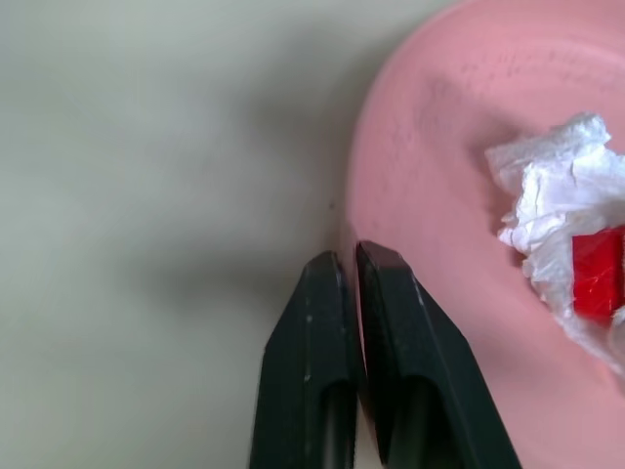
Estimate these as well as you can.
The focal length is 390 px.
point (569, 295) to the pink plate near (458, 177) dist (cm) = 5.0
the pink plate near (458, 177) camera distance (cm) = 12.8
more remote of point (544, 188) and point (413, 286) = point (544, 188)
